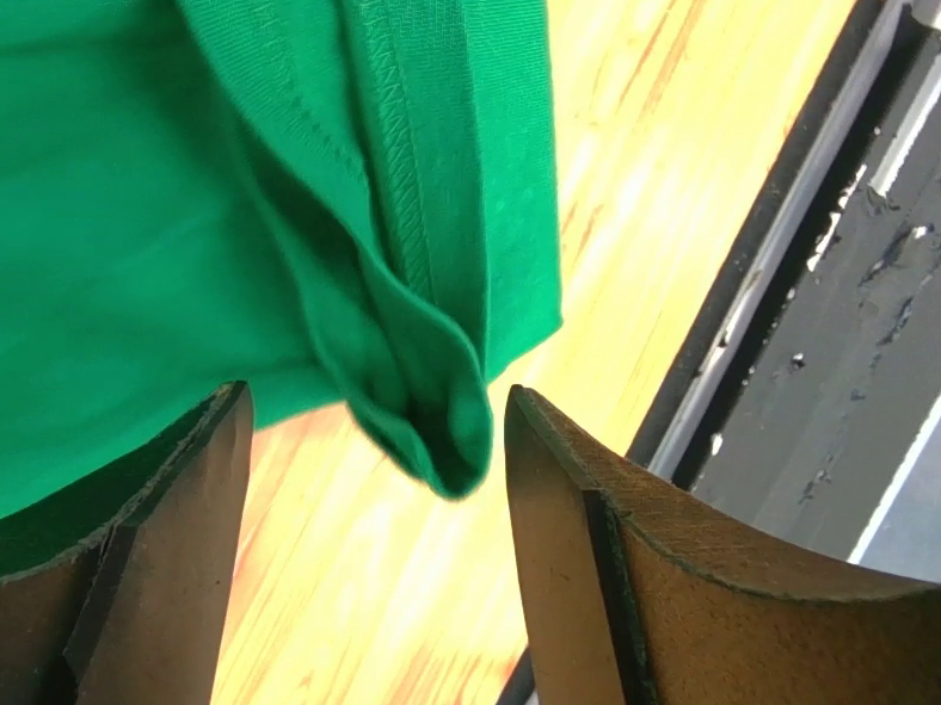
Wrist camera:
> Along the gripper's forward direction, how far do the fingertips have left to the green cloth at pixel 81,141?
2.7 cm
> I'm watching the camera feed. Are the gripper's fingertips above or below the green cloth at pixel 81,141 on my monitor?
below
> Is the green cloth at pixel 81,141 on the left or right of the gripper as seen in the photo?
left
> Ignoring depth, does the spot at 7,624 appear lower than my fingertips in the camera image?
yes
